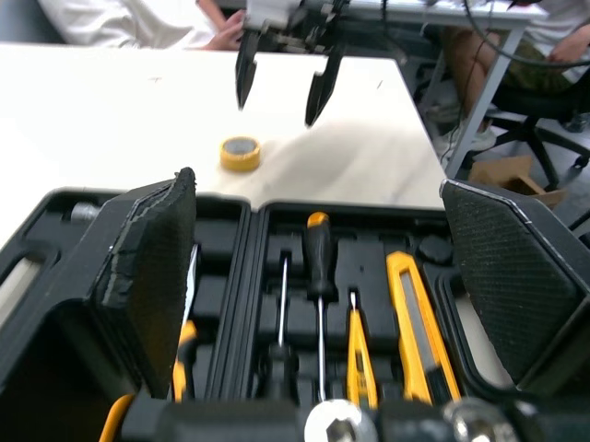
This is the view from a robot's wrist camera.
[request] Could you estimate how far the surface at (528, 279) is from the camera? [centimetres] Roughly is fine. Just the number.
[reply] 7
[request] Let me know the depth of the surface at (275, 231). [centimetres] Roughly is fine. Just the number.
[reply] 32
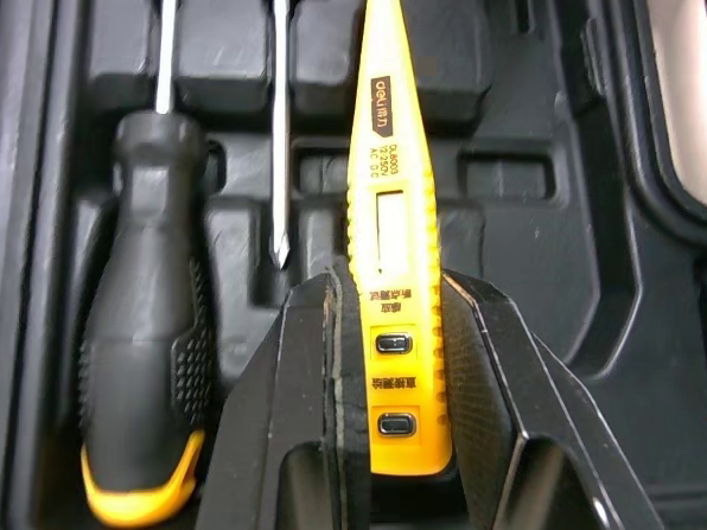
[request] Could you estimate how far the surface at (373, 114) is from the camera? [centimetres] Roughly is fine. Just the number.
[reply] 10
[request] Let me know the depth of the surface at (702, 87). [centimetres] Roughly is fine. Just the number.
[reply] 13
